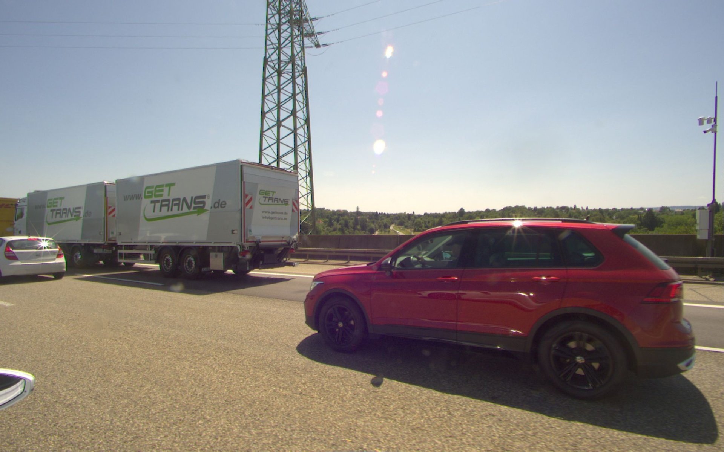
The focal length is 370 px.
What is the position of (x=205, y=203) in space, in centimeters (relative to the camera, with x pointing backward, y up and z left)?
(-1202, 92, 511)

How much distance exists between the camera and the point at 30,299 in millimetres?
8738

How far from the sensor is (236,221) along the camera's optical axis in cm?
1068

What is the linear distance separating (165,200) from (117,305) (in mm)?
5932

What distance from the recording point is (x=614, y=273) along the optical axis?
3.34 meters

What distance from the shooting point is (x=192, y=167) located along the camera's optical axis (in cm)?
1225

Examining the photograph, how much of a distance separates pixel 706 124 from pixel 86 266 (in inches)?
969

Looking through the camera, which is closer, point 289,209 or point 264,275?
point 289,209

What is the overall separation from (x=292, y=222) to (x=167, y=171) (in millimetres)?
4644

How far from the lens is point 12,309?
24.9 feet

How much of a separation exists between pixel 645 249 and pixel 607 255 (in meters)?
0.34

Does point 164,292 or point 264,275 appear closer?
point 164,292

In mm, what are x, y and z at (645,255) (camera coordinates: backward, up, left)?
(-3265, -191, -2491)

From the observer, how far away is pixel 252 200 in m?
11.2

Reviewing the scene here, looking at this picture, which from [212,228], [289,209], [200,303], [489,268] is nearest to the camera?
[489,268]

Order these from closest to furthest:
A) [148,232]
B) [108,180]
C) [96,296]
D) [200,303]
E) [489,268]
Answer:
1. [489,268]
2. [200,303]
3. [96,296]
4. [148,232]
5. [108,180]

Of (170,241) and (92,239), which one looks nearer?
(170,241)

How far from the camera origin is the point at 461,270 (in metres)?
3.99

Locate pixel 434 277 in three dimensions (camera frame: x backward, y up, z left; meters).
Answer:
(-4.10, -0.47, -0.80)

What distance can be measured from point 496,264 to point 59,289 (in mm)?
11825

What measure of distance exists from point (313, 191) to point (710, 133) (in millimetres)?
49138

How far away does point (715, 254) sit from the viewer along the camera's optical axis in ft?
38.5

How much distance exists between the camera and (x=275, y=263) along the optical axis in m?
12.3
